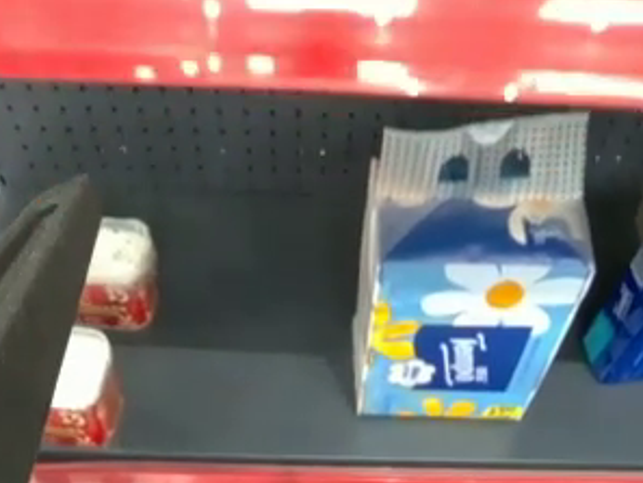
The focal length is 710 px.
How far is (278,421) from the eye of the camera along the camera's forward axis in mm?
569

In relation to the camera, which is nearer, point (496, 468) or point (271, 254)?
point (496, 468)

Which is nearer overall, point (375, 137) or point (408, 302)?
point (408, 302)

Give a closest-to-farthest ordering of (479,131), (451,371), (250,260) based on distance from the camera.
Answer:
(479,131)
(451,371)
(250,260)

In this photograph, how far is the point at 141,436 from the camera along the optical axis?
22.05 inches

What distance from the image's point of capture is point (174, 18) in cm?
22.4

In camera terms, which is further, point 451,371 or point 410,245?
point 451,371

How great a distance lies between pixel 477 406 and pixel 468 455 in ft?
0.129

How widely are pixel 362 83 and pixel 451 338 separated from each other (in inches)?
10.96

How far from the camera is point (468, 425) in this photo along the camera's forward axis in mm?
568

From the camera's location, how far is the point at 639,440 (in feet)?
1.853

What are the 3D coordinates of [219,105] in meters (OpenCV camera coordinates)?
(-0.096, -0.127, 0.659)

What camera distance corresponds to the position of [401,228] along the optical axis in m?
0.436

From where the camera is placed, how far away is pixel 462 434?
1.847 ft

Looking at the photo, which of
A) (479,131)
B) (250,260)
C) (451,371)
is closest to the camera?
(479,131)

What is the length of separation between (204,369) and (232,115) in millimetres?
237

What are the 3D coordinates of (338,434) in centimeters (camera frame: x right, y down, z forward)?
(1.3, 15.2, 56.3)

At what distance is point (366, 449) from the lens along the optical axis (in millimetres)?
555

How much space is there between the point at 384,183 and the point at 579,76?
217 mm

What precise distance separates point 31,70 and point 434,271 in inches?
10.41

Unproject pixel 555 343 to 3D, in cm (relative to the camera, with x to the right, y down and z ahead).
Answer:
(15.6, 6.8, 48.0)

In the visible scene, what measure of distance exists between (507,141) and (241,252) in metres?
0.323

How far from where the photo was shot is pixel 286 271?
0.664 meters
